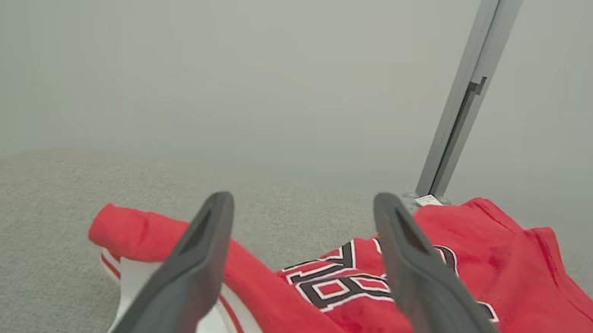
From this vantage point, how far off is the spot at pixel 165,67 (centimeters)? 72.8 cm
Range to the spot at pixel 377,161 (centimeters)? 76.0 cm
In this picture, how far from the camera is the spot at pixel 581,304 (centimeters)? 30.6 cm
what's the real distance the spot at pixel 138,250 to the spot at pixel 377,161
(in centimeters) 61.7 cm
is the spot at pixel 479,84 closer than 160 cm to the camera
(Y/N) Y
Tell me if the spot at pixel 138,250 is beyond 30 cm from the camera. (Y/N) N
